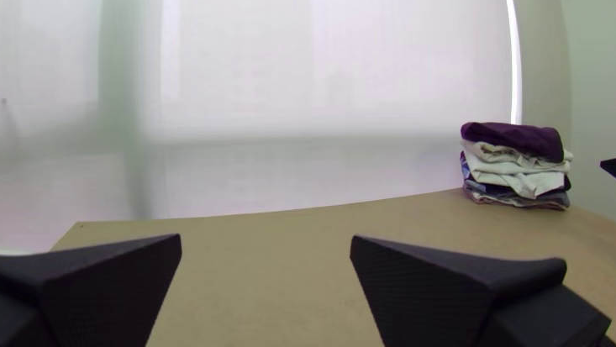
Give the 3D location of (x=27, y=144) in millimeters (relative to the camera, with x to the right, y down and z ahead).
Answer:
(-624, -64, 420)

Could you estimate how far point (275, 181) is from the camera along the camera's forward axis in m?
0.675

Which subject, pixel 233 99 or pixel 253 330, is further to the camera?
pixel 233 99

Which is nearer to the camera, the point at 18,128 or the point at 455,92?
the point at 18,128

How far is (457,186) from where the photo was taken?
0.892 m

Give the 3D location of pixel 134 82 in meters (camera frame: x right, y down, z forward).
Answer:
(-0.362, -0.195, 0.511)

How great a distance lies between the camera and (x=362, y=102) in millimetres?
714

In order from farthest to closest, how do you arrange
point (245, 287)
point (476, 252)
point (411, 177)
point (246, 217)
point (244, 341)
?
point (411, 177) > point (246, 217) > point (476, 252) > point (245, 287) > point (244, 341)

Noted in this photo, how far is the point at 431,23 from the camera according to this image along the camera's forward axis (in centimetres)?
73.7

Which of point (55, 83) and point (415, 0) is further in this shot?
point (415, 0)

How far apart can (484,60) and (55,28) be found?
129.0 cm

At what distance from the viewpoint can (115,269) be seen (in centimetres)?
5.8

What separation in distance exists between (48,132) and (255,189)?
1.680 feet

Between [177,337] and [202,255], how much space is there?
0.562ft

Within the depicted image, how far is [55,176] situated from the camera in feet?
1.535

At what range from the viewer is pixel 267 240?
45.3 centimetres

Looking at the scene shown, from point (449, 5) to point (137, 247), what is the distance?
1.026m

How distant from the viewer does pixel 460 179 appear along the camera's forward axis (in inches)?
35.41

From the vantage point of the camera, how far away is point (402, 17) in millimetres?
699

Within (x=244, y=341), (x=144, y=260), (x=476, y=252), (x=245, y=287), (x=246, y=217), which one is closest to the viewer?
(x=144, y=260)

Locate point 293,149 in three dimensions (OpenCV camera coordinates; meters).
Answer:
(-0.033, -0.057, 0.676)

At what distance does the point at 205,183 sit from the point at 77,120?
331 millimetres

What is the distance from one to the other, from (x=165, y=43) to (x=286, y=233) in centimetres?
46.2
